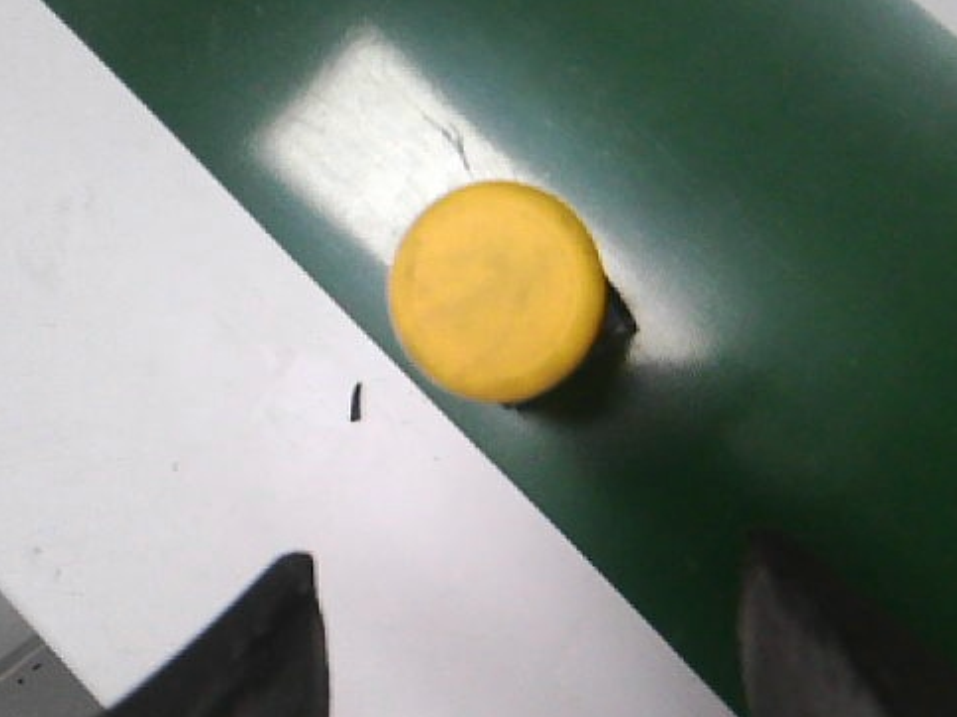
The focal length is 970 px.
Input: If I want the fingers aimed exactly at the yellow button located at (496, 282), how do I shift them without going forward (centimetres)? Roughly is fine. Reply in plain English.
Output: Getting the TCP in line with the yellow button located at (496, 282) takes 1 centimeter left and 4 centimeters up.
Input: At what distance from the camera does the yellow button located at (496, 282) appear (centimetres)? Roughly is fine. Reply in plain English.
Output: The camera is separated from the yellow button located at (496, 282) by 12 centimeters.
